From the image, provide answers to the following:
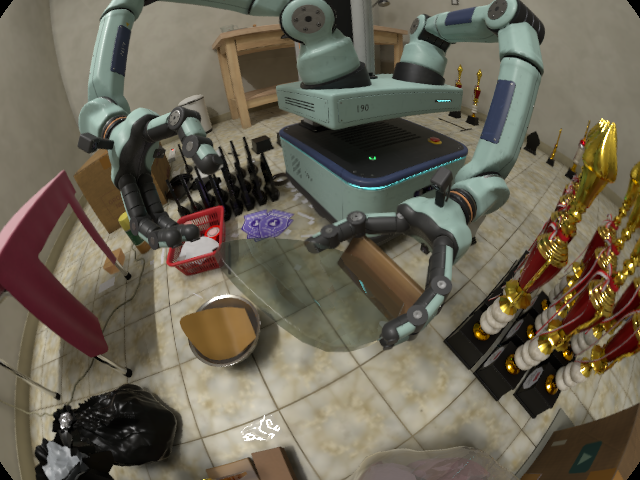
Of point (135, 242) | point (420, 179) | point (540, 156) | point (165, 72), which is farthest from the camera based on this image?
point (165, 72)

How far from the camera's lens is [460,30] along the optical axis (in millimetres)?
319

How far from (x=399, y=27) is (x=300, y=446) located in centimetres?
347.3

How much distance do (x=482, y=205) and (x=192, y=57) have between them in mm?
2541

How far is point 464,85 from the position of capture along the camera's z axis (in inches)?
66.84

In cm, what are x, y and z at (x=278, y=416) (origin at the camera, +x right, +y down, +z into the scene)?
(-8.6, 36.6, 38.6)

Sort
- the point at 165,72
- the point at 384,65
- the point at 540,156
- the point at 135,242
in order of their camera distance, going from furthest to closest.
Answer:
1. the point at 384,65
2. the point at 165,72
3. the point at 540,156
4. the point at 135,242

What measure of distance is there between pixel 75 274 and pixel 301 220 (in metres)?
1.196

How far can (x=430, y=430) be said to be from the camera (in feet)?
1.076

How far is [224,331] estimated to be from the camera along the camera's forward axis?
0.499 metres

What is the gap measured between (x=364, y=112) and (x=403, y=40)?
9.004 ft

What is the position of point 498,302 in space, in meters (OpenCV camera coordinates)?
(0.324, 0.114, 0.330)

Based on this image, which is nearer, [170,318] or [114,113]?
[114,113]

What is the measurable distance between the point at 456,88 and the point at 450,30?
21.1 centimetres

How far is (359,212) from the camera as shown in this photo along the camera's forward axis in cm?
31.8

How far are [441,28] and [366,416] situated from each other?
946 millimetres

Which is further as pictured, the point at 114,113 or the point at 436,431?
the point at 436,431

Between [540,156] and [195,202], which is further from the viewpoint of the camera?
[540,156]

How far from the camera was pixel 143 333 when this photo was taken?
52.3cm

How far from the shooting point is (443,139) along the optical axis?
659 mm

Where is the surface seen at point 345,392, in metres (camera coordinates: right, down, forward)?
(0.053, 0.318, 0.417)

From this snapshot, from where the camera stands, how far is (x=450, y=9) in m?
1.243

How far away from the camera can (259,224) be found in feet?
2.668
